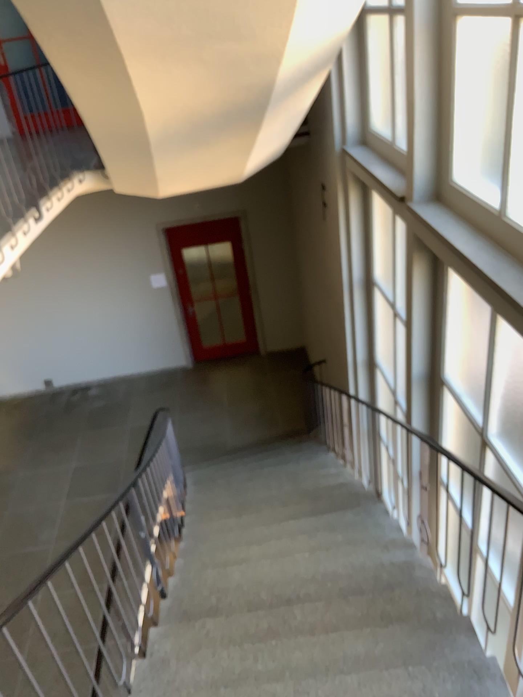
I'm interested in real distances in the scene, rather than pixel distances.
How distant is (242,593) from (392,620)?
0.92 meters

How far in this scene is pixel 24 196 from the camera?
13.8 feet

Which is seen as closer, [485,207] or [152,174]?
[485,207]

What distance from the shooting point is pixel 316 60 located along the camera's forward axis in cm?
324

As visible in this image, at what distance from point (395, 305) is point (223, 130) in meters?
1.82

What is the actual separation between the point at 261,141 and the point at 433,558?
3117mm

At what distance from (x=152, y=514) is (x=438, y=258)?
2.22 meters

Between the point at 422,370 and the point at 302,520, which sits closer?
the point at 422,370

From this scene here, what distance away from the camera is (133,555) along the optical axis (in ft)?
10.2

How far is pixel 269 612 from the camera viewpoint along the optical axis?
314 cm

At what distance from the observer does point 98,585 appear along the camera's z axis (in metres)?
2.49

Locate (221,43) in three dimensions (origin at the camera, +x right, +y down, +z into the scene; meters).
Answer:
(-0.18, -1.35, 2.66)

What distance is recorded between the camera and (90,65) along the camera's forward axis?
2.81 meters

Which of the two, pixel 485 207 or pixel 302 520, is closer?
pixel 485 207

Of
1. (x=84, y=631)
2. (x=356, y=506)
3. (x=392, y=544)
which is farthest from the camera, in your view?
(x=356, y=506)

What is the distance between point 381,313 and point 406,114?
201cm

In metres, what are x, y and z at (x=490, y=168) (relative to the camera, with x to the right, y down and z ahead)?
(1.03, -0.77, 2.63)

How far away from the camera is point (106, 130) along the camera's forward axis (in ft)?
12.0

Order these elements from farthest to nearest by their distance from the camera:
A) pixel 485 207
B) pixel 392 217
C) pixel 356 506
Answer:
pixel 356 506, pixel 392 217, pixel 485 207

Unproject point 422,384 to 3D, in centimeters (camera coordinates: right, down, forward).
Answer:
(110, 29, 396)

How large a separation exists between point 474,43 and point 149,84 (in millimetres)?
1581

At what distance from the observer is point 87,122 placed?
3.58 m

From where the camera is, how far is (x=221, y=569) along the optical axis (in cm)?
381
